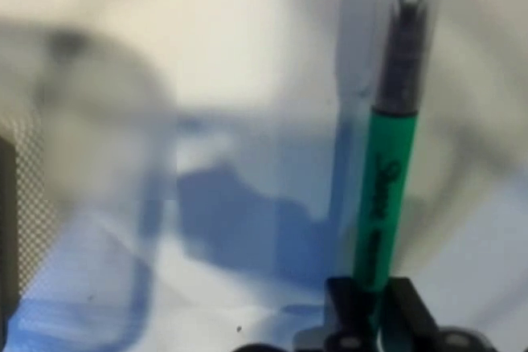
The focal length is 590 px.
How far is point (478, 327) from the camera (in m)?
0.195
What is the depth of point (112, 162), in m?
0.145
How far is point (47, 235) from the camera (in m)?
0.156
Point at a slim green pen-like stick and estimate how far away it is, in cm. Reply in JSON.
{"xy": [387, 190], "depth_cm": 14.2}
